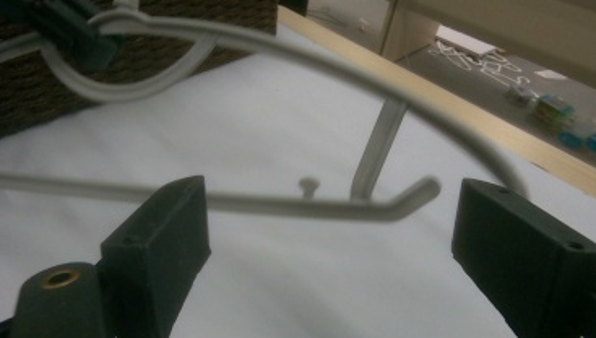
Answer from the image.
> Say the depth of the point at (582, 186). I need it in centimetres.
about 39.6 centimetres
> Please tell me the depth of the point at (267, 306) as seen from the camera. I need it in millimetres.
about 245 millimetres
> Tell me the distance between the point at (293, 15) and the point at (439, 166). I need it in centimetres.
about 40.0 centimetres
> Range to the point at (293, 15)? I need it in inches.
about 24.5 inches
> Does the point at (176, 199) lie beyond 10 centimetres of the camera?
no
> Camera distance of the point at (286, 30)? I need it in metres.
about 0.568 metres
